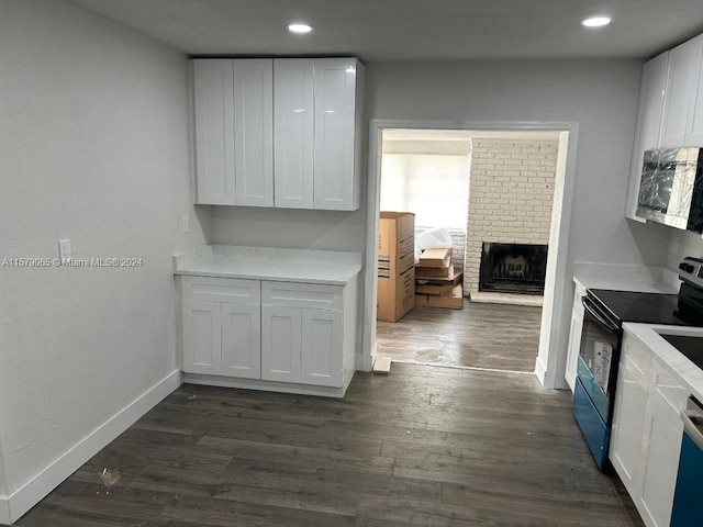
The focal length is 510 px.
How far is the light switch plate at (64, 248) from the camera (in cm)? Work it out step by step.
Endpoints: (64, 238), (66, 261)
Physical size: about 11.6 cm
Apparent size = sqrt((66 - 64)^2 + (261 - 238)^2) = 23 px
Distance = focal length * physical size / apparent size = 510 * 11.6 / 23 = 257.2 cm
